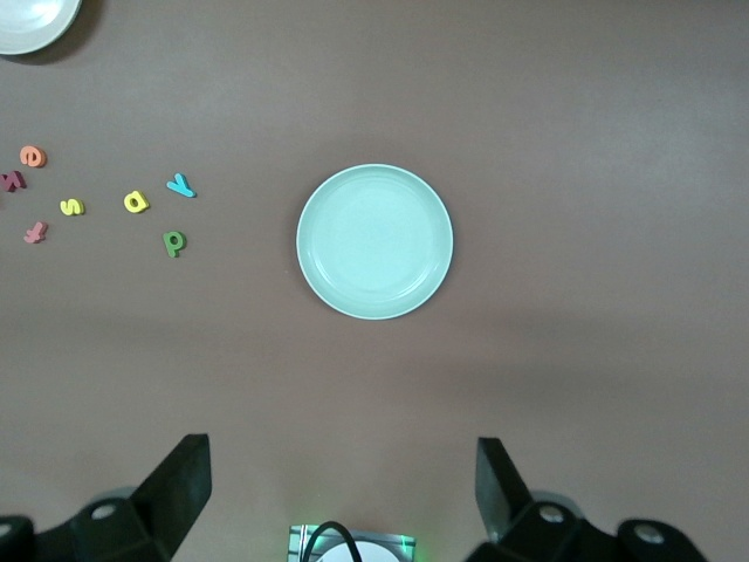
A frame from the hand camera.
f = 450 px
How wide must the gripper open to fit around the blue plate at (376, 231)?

19.8 centimetres

